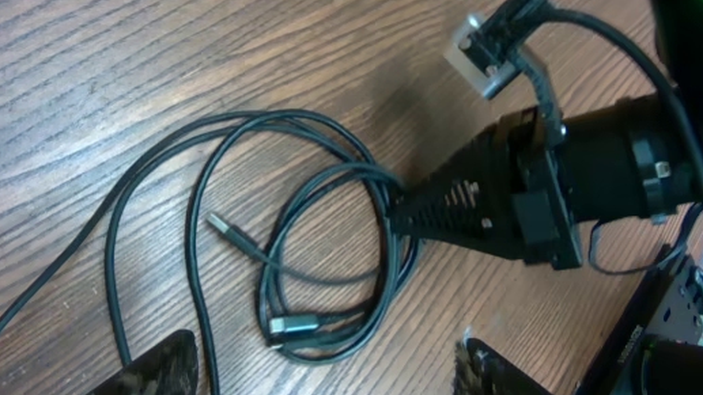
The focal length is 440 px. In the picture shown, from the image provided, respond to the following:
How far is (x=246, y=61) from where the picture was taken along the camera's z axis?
25.9cm

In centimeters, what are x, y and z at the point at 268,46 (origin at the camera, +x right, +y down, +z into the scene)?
(-5.1, -9.2, 26.7)

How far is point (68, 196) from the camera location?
0.204 m

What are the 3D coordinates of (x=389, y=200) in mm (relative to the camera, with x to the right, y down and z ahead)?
(25, 2, 295)

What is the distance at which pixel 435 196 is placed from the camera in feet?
0.846

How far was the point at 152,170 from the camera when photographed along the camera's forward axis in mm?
225

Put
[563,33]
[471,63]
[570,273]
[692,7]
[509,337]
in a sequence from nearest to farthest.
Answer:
1. [692,7]
2. [471,63]
3. [509,337]
4. [570,273]
5. [563,33]

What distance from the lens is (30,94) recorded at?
0.658 feet

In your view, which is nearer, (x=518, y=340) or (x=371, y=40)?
(x=371, y=40)

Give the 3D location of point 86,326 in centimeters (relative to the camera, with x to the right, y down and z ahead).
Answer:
(-12.5, 6.1, 20.2)

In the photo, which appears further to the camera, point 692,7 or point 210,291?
point 210,291

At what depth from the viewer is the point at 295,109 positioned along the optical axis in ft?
0.880

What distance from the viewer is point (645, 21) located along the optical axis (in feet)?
1.685

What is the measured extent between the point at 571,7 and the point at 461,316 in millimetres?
326

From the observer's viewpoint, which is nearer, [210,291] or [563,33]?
[210,291]

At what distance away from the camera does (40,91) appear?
0.203 m

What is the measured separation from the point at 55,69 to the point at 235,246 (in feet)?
0.410

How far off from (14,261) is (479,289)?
0.947 ft

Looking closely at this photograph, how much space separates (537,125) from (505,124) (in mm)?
24

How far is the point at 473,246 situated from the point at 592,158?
0.076 metres

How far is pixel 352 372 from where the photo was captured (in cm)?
27.2

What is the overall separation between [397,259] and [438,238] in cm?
3.7

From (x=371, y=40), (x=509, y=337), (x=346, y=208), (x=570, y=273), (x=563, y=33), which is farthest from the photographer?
(x=563, y=33)
